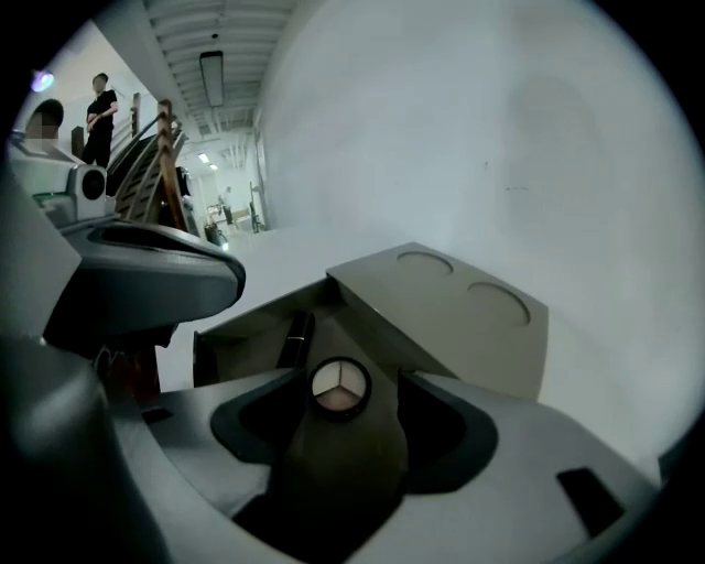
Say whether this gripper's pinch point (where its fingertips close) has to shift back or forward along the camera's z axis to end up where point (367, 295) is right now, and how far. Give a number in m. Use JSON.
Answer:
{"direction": "forward", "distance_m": 0.056}

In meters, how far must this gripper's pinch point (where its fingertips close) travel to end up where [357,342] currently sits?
0.064

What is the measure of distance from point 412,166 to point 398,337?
440 millimetres

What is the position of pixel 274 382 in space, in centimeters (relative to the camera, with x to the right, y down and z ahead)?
(-4.3, 5.4, 7.7)

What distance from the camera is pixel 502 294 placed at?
162 mm

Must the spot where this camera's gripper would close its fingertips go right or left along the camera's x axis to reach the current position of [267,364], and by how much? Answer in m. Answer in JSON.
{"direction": "left", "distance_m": 0.079}

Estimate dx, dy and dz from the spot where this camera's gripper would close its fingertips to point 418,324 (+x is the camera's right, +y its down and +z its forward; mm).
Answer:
(62, -18, 25)

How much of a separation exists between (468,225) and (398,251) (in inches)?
8.33

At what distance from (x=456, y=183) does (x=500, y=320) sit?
32.0cm

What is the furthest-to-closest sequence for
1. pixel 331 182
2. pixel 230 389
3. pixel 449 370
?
pixel 331 182, pixel 449 370, pixel 230 389

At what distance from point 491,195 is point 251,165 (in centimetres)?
386.3

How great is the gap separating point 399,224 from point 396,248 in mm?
255

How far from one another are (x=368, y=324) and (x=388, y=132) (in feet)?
1.734

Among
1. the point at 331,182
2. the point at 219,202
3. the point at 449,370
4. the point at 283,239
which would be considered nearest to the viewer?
the point at 449,370

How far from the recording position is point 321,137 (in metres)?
0.634

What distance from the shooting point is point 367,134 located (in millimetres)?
435

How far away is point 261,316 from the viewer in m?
0.171

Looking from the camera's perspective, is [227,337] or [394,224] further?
[394,224]

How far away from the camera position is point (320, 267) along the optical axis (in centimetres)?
31.5

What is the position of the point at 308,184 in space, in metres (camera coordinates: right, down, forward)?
(-0.259, -0.583, 0.875)

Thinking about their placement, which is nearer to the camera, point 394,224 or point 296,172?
point 394,224

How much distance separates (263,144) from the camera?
155.1 centimetres

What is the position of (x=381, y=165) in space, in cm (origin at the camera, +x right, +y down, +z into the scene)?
(8.9, -36.4, 44.5)

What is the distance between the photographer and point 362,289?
0.172 meters

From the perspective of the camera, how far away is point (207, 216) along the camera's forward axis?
2985mm

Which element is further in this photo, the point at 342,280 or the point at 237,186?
the point at 237,186

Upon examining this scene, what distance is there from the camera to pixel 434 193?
0.351 metres
